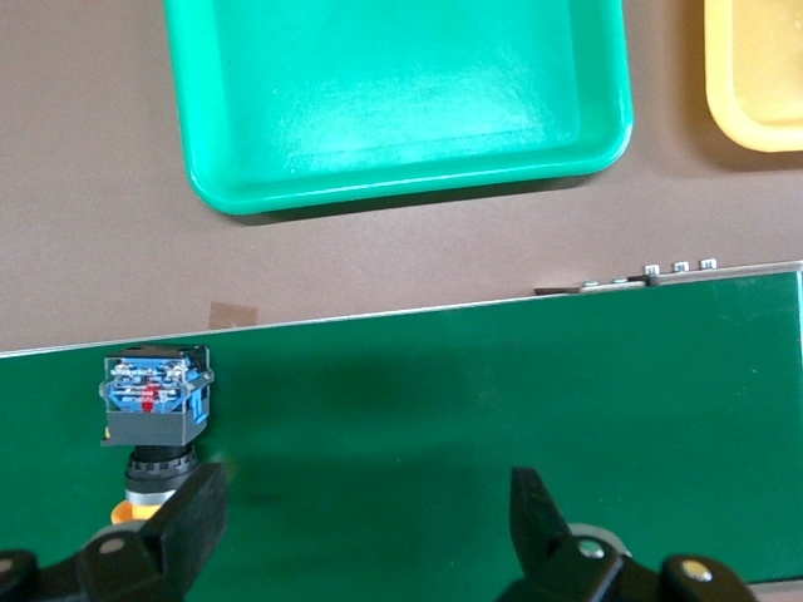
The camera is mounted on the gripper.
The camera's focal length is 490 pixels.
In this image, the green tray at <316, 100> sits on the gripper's left.
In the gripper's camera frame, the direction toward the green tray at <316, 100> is up.
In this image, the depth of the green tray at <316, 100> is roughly 0.294 m.
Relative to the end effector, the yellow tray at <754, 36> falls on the right.
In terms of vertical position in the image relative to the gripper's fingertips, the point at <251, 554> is further down.
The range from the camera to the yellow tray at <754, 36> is 0.290 m.
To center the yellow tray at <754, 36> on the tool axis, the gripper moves 0.223 m right and 0.204 m up.
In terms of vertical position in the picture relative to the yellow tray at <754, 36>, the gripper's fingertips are further down.
